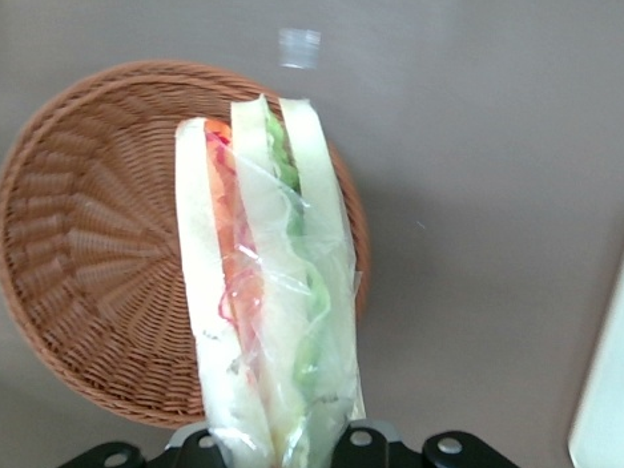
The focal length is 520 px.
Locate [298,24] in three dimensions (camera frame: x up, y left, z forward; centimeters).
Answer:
(16.9, 1.1, 40.7)

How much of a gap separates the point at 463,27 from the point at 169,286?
1.073 ft

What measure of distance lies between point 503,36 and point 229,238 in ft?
1.14

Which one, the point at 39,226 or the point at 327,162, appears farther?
the point at 39,226

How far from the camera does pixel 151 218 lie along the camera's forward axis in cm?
44.2

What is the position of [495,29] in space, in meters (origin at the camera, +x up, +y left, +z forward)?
(0.162, -0.146, 0.397)

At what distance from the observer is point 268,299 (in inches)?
5.24

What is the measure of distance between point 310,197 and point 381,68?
0.972 feet

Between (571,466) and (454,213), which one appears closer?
(454,213)

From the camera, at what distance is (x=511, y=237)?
1.428ft

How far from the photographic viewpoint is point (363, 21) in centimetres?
40.3

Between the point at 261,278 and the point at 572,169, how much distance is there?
0.37m

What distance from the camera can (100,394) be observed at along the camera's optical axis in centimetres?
43.3

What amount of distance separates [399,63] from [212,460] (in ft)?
1.19

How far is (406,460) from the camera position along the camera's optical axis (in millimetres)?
110

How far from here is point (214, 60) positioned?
16.46 inches

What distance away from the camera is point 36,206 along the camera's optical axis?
1.383 ft

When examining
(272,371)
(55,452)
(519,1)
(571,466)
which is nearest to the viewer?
(272,371)

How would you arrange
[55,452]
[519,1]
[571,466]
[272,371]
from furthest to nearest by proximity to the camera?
[55,452]
[571,466]
[519,1]
[272,371]

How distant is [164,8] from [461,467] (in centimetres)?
41.2

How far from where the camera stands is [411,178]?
43.0 centimetres

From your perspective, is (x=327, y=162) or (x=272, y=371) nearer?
(x=272, y=371)

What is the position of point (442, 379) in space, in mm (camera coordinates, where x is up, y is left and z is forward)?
(-131, -118, 470)
